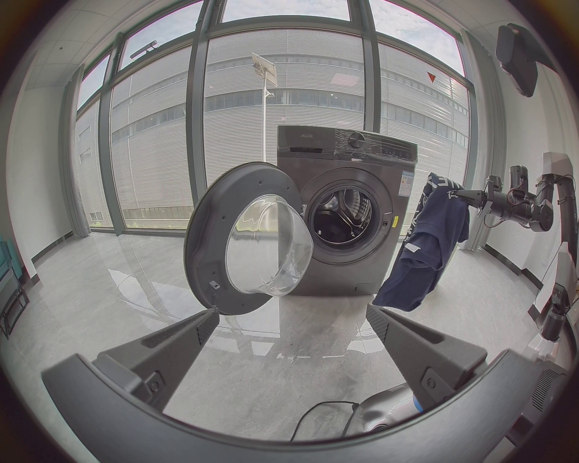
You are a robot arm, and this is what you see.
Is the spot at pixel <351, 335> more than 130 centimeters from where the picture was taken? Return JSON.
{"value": false}
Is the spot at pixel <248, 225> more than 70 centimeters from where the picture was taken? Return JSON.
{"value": false}
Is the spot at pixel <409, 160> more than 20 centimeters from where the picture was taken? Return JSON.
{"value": true}
